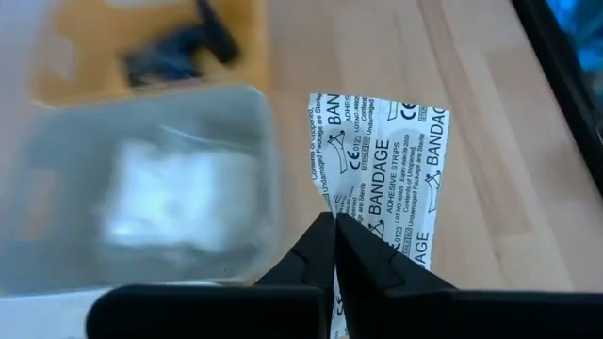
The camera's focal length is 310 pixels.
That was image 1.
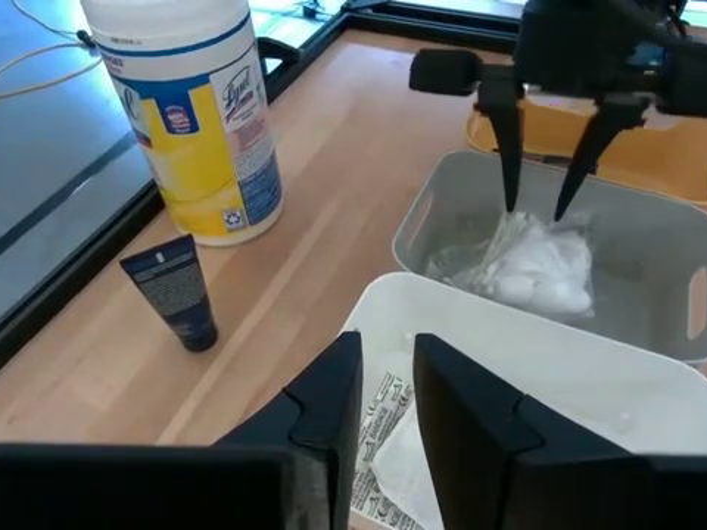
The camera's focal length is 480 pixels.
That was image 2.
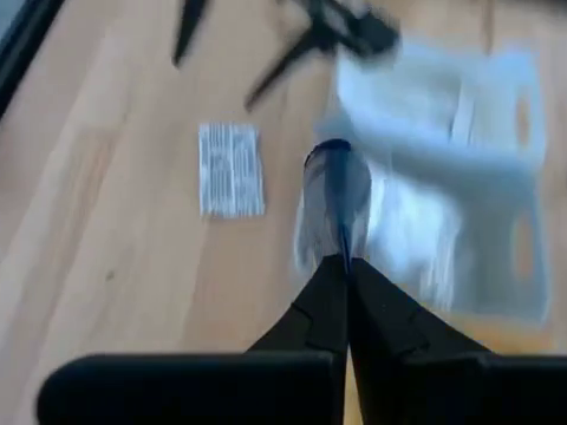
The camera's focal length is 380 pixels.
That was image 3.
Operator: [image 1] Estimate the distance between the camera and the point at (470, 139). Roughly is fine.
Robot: 27cm
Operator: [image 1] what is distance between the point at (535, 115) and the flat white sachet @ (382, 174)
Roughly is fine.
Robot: 25cm
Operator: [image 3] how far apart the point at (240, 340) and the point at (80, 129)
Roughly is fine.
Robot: 23cm
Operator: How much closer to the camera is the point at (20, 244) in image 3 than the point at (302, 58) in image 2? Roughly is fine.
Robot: 33cm
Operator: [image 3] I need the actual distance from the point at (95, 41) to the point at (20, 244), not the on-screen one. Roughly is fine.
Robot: 21cm
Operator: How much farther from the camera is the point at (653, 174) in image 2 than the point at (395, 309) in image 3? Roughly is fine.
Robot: 39cm
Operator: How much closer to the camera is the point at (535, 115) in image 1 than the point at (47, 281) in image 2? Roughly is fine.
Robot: 11cm
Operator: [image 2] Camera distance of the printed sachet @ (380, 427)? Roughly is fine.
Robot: 31cm
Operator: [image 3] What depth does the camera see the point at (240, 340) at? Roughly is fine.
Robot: 30cm
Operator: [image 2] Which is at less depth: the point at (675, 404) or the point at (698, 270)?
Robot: the point at (675, 404)
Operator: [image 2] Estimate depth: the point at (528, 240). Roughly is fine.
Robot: 36cm
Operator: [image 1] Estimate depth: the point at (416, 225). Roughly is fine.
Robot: 11cm
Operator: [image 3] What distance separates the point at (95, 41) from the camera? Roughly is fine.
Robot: 38cm
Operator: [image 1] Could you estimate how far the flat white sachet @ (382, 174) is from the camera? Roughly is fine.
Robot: 11cm
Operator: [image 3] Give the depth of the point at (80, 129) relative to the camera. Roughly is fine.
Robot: 35cm
